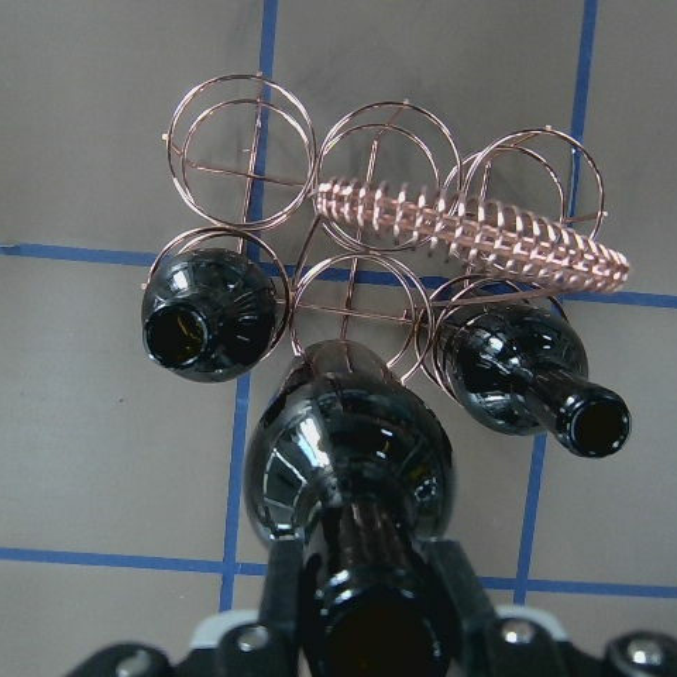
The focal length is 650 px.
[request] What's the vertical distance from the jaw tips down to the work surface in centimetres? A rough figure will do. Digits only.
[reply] 35
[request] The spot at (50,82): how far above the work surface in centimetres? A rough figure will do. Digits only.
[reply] 0
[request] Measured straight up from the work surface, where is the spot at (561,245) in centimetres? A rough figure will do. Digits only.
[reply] 32
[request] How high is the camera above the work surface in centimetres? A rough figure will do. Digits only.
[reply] 50
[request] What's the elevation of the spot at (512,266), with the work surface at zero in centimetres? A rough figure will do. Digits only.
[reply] 32
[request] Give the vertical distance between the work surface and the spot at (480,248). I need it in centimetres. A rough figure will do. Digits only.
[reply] 32
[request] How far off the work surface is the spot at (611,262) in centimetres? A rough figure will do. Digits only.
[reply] 31
